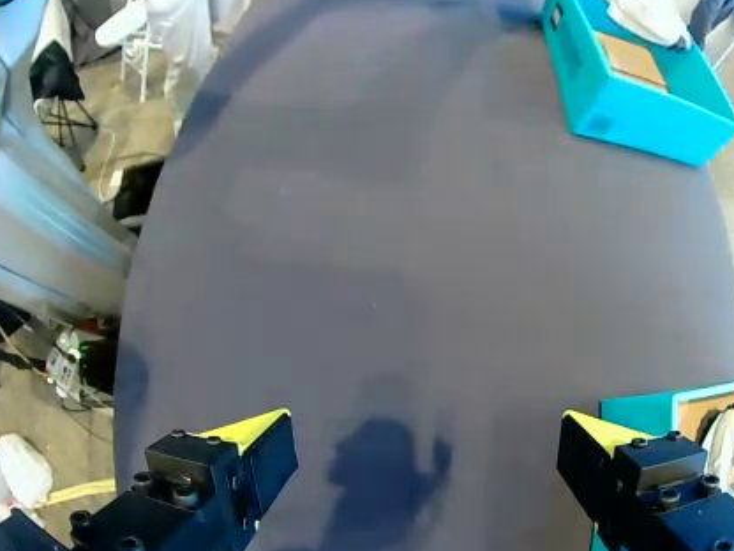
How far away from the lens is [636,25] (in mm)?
345

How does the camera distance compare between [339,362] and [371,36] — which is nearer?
[339,362]

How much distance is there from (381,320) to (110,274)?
70.1cm

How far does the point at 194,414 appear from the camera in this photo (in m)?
0.404

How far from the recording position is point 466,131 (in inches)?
19.79

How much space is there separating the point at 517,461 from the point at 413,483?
0.123 m

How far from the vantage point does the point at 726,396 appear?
0.340m

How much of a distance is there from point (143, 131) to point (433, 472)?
1.953 m

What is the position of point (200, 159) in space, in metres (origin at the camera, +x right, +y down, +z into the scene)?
(-0.264, -0.176, 0.517)

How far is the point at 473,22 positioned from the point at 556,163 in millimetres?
368

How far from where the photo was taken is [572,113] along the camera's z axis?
48.6 centimetres

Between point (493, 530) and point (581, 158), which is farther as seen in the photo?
point (581, 158)

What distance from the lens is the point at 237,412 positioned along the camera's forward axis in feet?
1.322

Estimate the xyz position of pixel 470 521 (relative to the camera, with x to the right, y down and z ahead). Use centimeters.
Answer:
(10.7, 28.3, 34.5)

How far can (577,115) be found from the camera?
0.469m

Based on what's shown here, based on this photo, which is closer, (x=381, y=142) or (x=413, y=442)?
(x=413, y=442)

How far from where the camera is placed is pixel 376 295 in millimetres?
435
